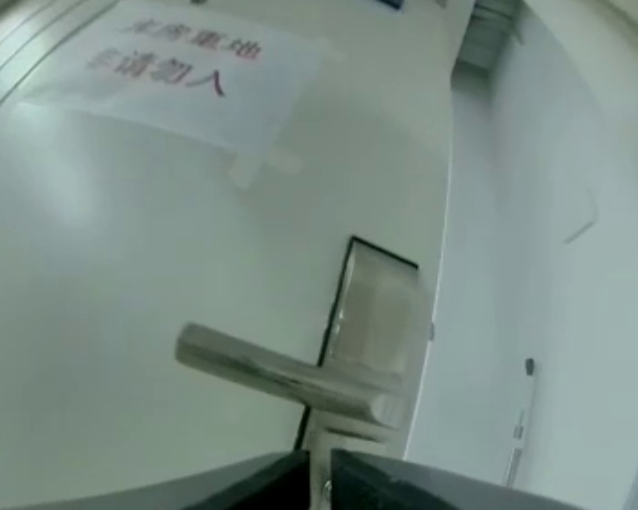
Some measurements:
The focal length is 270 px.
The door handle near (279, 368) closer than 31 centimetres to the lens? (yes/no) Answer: Yes.
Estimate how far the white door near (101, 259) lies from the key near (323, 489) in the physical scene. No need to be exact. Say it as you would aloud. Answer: Twenty-four centimetres.
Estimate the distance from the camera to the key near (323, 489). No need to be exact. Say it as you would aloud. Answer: Fifteen centimetres.
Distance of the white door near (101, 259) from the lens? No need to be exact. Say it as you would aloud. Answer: Eighteen centimetres.
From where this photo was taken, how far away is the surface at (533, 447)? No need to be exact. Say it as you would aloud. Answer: Thirty-four centimetres.
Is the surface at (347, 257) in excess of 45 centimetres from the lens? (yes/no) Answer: No.
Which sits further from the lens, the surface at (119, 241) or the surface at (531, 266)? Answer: The surface at (531, 266).
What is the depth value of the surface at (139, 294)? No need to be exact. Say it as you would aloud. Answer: Eighteen centimetres.
